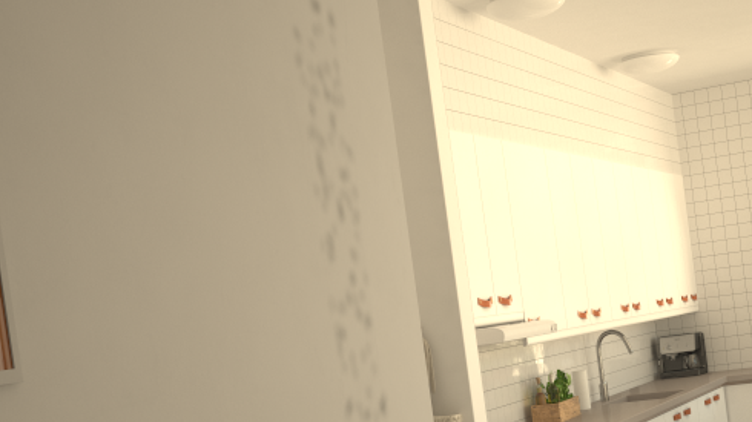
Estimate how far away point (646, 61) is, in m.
7.823
